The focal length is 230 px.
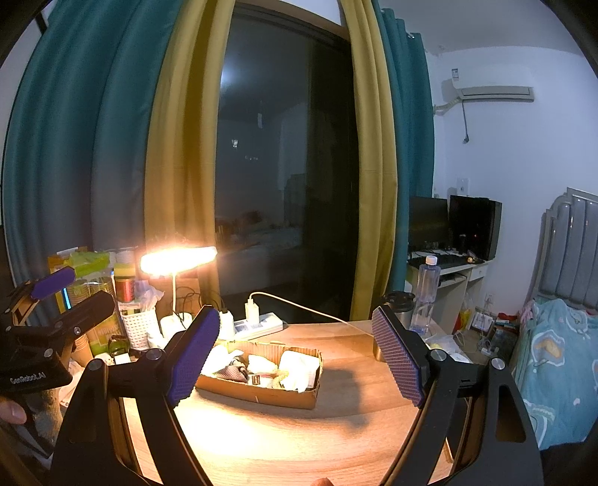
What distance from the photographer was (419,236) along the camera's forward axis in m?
1.415

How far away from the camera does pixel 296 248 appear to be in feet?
3.582

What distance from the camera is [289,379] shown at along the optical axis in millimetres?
381

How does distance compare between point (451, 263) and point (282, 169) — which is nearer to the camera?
point (282, 169)

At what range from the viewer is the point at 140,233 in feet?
2.187

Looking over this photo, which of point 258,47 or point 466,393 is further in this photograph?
point 258,47

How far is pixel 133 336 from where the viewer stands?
446mm

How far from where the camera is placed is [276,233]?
3.443ft

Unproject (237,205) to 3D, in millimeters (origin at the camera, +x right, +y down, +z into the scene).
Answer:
(-240, -166, 933)

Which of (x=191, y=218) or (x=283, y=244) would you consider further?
(x=283, y=244)

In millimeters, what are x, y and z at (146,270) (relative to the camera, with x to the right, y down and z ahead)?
(-266, 46, 350)

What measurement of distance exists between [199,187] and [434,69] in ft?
7.986

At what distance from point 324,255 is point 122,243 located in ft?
2.982

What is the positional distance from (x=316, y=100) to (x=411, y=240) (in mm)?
1048

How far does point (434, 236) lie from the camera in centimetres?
146.9

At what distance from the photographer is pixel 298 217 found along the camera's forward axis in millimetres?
1116

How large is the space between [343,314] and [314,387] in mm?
872
